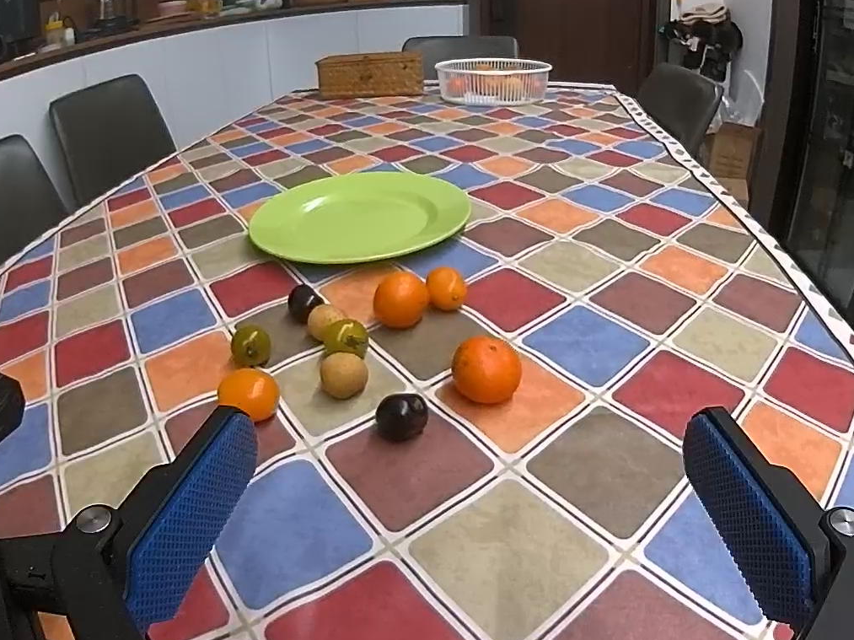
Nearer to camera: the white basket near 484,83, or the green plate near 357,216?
the green plate
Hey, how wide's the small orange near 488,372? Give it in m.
0.039 metres
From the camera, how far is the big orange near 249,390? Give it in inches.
10.3 inches
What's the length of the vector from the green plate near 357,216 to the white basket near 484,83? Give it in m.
0.634 metres
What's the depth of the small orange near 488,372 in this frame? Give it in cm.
27.8 centimetres
